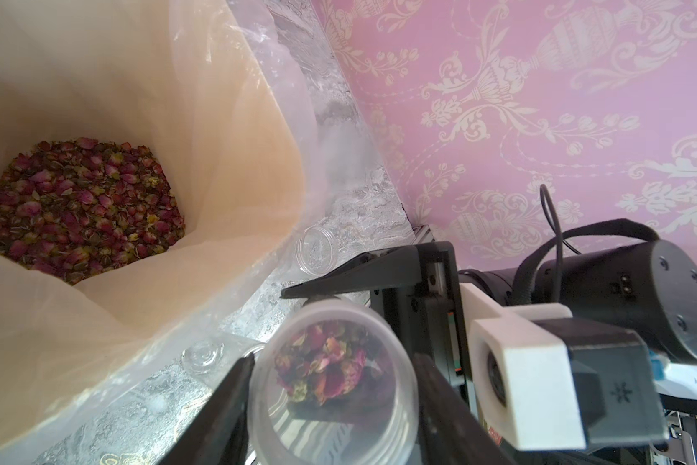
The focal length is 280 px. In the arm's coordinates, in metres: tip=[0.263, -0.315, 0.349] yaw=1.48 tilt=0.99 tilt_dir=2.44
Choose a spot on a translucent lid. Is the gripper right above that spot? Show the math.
Translucent lid: at (334, 401)
Spot straight below the gripper: (335, 369)
Offset right in the picture ≈ -0.002 m
Offset up in the picture ≈ -0.008 m
Picture right, in the arm's axes = (cos(yaw), sin(yaw)) = (cos(1.48), sin(1.48)) = (0.091, 0.996)
Picture up, in the arm's axes = (-sin(yaw), cos(yaw)) = (-0.996, 0.091)
Move = offset right × picture right + offset up × picture up = -0.002 × (0.091, 0.996) + (-0.008) × (-0.996, 0.091) = (0.008, -0.003) m
New position = tip + move = (0.263, -0.315) + (0.008, -0.003) = (0.271, -0.318) m
Distance to move = √(0.008² + (-0.003)²) = 0.009 m
Lined up (within 0.02 m)? 0.009 < 0.02, so yes
